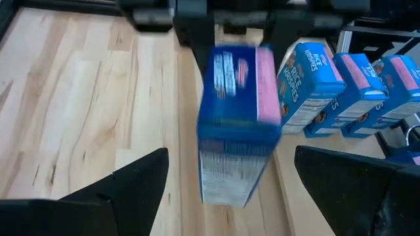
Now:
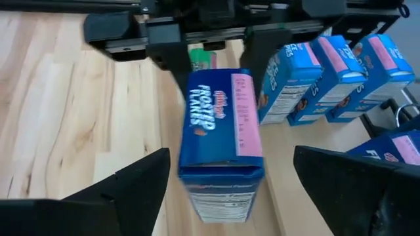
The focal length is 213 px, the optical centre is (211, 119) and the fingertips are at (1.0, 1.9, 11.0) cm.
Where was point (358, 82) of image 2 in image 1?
[379, 100]
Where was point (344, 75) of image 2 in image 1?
[366, 92]
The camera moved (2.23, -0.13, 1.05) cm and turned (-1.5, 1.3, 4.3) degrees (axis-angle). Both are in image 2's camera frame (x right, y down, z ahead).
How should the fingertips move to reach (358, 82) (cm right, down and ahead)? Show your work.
Match in image 1: (379, 100)
Lens distortion: small
Corrected for the turn = (379, 100) rotated by (1.5, -1.3, -4.3) degrees = (370, 83)
Disparity in x = 370 - 358 = 12 px
Pixels from centre = 370 - 211 = 159 px
Depth = (focal length · move right - pixels from centre · move ahead) / disparity = (213 · 2.23 - 159 · 1.05) / 12 = (474.99 - 166.95) / 12 = 308.04 / 12 = 25.7 cm
Right of the camera ≈ 17.9 cm
Down from the camera ≈ -4.5 cm
From the fingertips = (right, down, depth) - fingertips = (17.9, -4.5, 25.7) - (1.0, 1.9, 11.0) = (16.9, -6.4, 14.7) cm
Would the fingertips close on that exact spot? no
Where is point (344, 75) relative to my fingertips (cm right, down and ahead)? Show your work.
Match in image 1: (366, 92)
Lens distortion: small
Corrected for the turn = (366, 92) rotated by (1.5, -1.3, -4.3) degrees = (357, 76)
Disparity in x = 357 - 344 = 13 px
Pixels from centre = 357 - 211 = 146 px
Depth = (focal length · move right - pixels from centre · move ahead) / disparity = (213 · 2.23 - 146 · 1.05) / 13 = (474.99 - 153.3) / 13 = 321.69 / 13 = 24.7 cm
Right of the camera ≈ 15.5 cm
Down from the camera ≈ -5.3 cm
From the fingertips = (right, down, depth) - fingertips = (15.5, -5.3, 24.7) - (1.0, 1.9, 11.0) = (14.5, -7.2, 13.7) cm
Would the fingertips close on that exact spot? no
